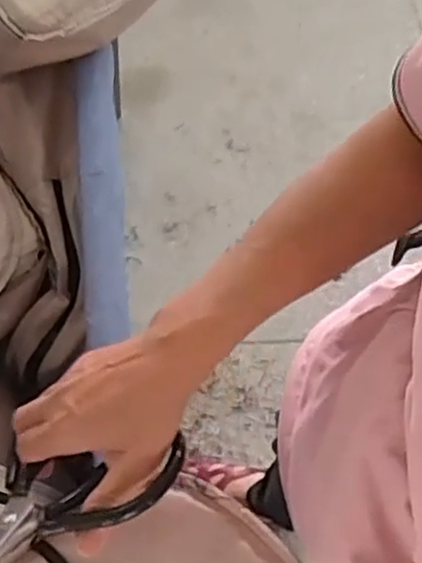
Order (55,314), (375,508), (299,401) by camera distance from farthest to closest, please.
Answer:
1. (55,314)
2. (299,401)
3. (375,508)

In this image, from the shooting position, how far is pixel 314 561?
43.2 centimetres

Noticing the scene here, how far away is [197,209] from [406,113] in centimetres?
108.7

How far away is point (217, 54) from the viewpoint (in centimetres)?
160.0

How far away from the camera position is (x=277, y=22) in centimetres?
169.3

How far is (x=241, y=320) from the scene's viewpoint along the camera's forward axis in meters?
0.435

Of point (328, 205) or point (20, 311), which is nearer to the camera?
point (328, 205)

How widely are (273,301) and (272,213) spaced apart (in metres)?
0.053

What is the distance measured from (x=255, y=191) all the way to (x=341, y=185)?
1.104 m

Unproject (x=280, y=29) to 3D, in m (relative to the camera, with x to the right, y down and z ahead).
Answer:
(0.160, -0.594, 1.695)

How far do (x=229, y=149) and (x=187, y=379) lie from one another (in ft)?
3.893

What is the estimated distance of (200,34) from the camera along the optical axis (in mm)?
1581

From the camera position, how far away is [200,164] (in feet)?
5.036

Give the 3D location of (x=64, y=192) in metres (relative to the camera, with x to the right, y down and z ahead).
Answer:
(-0.158, -0.096, 0.750)

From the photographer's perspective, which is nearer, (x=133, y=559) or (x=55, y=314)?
(x=133, y=559)

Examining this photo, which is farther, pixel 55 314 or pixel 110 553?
pixel 55 314

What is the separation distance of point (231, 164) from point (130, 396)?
116.3 cm

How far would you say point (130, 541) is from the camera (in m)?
0.452

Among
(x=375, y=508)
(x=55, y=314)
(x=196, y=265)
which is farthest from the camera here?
(x=196, y=265)

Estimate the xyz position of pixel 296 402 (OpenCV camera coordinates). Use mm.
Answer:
(59, 86, 523)

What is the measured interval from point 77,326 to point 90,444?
301 millimetres

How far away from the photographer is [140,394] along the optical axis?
431 millimetres

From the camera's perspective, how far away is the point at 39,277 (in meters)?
0.731
